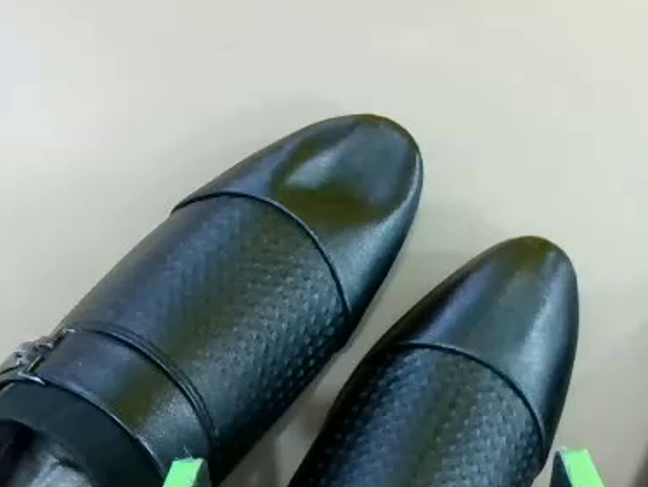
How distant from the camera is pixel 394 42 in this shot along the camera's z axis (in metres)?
0.292

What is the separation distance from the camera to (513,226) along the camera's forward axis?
27.7cm

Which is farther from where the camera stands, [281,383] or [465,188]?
[465,188]

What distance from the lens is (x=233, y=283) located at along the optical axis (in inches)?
8.12

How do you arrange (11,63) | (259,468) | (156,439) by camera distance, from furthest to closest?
(11,63)
(259,468)
(156,439)

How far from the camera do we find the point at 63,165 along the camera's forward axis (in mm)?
267

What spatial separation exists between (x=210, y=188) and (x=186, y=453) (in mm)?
101

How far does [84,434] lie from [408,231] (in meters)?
0.151

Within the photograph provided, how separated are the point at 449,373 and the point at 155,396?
0.333 feet

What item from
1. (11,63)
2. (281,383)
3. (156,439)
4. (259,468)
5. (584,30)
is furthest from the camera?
(584,30)

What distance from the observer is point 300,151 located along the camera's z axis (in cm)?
23.9

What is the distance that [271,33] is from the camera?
28.8 cm

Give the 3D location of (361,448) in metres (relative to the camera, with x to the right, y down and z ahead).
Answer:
(0.012, 0.067, 0.200)

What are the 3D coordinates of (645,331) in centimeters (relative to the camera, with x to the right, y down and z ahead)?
(15.3, 4.1, 27.2)

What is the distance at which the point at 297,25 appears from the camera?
290 mm

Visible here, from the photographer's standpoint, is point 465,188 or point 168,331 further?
point 465,188

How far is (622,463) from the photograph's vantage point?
0.257 m

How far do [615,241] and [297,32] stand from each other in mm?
182

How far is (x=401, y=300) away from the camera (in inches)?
10.45

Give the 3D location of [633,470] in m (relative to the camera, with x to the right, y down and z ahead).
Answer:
(0.144, 0.105, 0.257)

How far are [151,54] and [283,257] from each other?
0.432ft

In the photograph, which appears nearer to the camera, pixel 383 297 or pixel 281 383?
pixel 281 383

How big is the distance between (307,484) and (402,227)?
0.351ft
